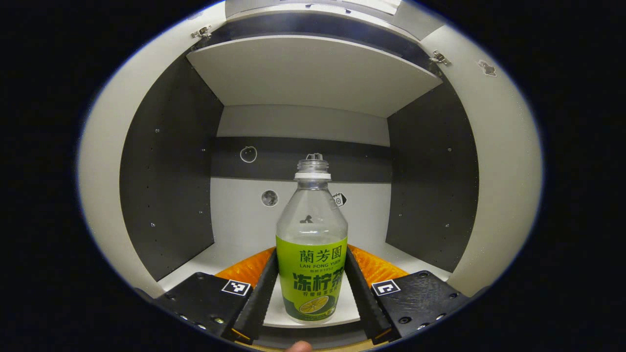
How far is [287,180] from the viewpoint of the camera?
0.338 m

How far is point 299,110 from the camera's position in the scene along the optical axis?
1.131 feet

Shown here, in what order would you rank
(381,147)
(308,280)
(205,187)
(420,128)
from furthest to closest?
(381,147), (205,187), (420,128), (308,280)

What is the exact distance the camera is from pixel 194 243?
0.735 ft

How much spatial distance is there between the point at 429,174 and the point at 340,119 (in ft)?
0.818

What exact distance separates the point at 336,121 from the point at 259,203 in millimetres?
283

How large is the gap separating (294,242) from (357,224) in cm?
30.1

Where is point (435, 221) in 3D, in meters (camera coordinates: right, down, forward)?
(0.231, 0.092, 0.215)

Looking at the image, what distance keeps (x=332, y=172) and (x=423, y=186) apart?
204 millimetres

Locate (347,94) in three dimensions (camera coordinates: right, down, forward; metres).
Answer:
(0.078, -0.209, 0.294)

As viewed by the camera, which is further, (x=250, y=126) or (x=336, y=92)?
(x=250, y=126)

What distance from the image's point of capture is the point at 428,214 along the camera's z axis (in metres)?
0.238

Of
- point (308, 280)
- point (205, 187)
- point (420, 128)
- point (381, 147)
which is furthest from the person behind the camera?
point (381, 147)

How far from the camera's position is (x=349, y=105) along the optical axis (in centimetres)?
33.9

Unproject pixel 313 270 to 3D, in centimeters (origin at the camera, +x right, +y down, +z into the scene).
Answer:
(0.1, 7.4, 9.2)

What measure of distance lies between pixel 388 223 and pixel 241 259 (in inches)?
15.15

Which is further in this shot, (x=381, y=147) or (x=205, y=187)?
(x=381, y=147)

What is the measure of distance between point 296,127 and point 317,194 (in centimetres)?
27.4

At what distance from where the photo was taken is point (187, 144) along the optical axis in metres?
0.211

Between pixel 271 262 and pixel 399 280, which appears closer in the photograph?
pixel 399 280

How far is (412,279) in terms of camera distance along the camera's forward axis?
6.2 centimetres

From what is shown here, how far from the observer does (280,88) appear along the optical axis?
0.909 feet

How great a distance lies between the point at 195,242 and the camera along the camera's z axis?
0.228 meters
